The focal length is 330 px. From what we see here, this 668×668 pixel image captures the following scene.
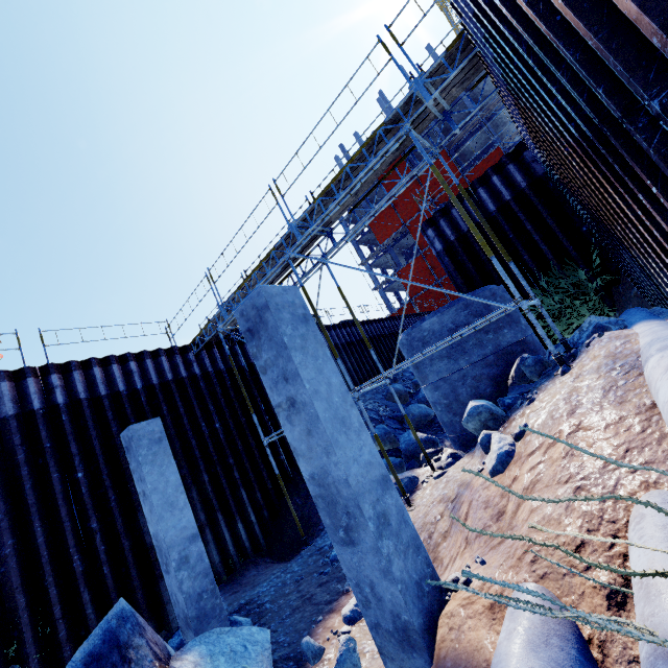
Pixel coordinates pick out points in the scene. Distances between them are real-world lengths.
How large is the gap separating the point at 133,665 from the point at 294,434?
325 cm

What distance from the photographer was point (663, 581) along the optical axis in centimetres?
170

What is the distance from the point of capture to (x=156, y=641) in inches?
166

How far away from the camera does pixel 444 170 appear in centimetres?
3650

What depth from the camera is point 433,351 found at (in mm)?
8094

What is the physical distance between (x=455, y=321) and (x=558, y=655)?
7.03 m

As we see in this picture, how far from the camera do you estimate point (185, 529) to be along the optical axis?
6.47 metres

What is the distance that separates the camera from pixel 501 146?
32844mm

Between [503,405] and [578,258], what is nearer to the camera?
[503,405]

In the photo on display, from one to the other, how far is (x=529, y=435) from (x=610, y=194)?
304 cm

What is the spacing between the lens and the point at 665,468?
95.5 inches

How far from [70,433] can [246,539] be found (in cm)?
600

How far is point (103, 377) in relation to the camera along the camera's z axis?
10.2 meters

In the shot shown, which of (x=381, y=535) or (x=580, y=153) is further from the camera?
(x=580, y=153)

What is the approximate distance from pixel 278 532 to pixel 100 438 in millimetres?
6273

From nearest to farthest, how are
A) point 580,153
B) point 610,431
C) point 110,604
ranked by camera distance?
1. point 610,431
2. point 580,153
3. point 110,604

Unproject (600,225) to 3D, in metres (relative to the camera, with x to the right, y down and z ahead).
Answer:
(5.32, -2.16, 6.67)

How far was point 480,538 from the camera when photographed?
3.96 metres

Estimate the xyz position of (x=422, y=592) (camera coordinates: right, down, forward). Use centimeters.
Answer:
(84, 246, 318)

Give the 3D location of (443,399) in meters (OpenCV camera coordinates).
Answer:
(2.91, 1.74, 8.91)

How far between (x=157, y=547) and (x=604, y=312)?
40.4ft

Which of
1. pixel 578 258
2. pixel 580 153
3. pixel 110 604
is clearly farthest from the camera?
pixel 578 258

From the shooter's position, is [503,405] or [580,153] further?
[503,405]
